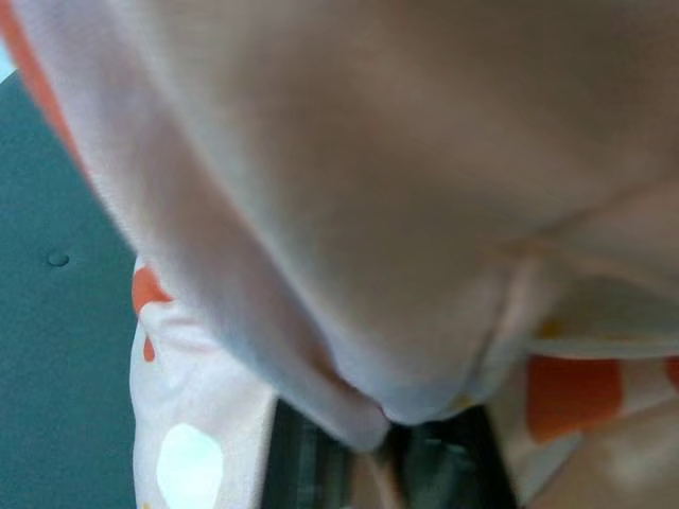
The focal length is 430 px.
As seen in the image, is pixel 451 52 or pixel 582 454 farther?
pixel 582 454

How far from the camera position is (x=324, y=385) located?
0.214 ft

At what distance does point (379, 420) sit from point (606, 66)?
63mm

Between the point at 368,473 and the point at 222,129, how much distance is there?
57 mm

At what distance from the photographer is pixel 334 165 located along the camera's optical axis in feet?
0.206

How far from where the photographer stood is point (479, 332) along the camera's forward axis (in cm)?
6.5

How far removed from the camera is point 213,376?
110 mm

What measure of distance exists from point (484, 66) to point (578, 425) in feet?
0.254

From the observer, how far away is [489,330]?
0.065 meters

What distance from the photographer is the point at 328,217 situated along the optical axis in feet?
0.206

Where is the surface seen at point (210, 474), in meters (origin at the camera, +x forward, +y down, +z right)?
(0.108, 0.056, -0.033)

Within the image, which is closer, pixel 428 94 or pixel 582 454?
pixel 428 94

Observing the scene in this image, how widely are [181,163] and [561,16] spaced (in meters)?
0.060

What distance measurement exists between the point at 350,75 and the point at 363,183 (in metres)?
0.015

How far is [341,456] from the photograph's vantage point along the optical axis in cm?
6.5

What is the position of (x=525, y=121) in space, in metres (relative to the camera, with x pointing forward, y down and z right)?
(0.063, -0.019, 0.027)

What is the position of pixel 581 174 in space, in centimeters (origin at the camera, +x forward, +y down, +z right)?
(6.7, -1.2, 3.8)

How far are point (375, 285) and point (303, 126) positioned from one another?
0.025m

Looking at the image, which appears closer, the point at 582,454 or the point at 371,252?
the point at 371,252

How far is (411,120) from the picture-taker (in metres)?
0.062

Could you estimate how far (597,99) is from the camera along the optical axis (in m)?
0.064
